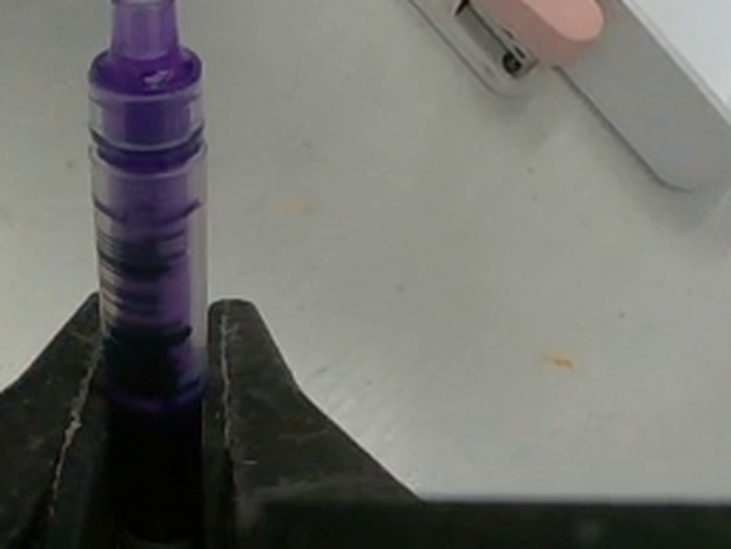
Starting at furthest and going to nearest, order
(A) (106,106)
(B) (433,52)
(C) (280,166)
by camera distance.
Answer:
(B) (433,52)
(C) (280,166)
(A) (106,106)

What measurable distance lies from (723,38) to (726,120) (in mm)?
85

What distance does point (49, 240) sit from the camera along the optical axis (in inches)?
12.15

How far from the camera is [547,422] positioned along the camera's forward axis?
37.4 centimetres

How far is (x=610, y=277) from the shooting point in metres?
0.40

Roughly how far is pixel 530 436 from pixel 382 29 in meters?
0.14

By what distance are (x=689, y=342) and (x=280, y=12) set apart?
0.18 metres

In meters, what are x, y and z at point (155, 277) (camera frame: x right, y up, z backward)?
(-0.019, 0.000, -0.098)

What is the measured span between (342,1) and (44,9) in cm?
10.4

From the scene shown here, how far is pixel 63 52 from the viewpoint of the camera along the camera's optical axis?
0.32m

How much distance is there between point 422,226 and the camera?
1.210 feet

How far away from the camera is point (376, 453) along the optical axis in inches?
13.49

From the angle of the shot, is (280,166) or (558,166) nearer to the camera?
(280,166)

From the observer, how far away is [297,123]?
1.168ft

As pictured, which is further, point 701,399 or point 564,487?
point 701,399

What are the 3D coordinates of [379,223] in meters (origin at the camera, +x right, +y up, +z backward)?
(0.004, 0.017, -0.361)

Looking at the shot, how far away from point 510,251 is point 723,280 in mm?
91

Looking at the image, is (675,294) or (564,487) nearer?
(564,487)

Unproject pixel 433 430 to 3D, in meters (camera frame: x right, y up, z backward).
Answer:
(0.020, -0.048, -0.353)

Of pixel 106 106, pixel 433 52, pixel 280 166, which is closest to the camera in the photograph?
pixel 106 106

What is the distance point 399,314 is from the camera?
1.171 ft

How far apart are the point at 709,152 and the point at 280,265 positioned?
0.16 m

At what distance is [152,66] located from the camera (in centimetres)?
8.7
